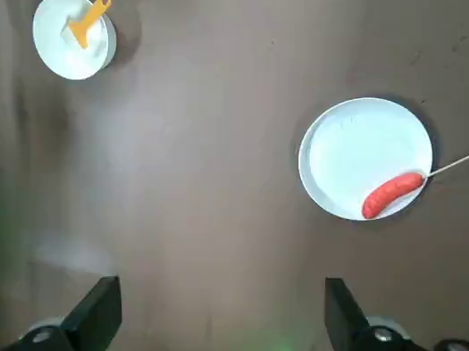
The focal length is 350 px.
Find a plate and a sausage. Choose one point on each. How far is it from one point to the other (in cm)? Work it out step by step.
Plate: pixel (366, 140), depth ≈ 49.8 cm
Sausage: pixel (406, 182), depth ≈ 48.2 cm
Difference across the image ≈ 7.8 cm
Depth difference = 49.8 − 48.2 = 1.6 cm
Straight-line distance = √(difference across the image² + depth difference²) = √(7.8² + 1.6²) = 8.0 cm
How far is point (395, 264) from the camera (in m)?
0.551
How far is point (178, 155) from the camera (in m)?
0.562
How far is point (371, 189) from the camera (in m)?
0.517
